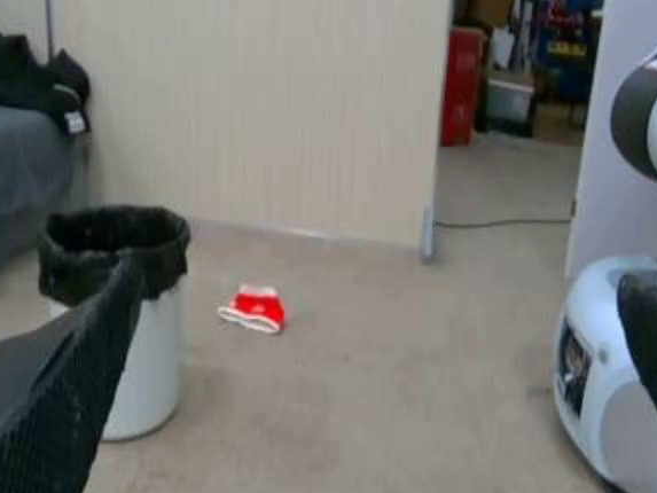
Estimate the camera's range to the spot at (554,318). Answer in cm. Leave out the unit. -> 148
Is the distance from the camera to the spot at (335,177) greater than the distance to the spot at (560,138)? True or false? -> false
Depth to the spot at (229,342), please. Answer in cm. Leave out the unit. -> 124
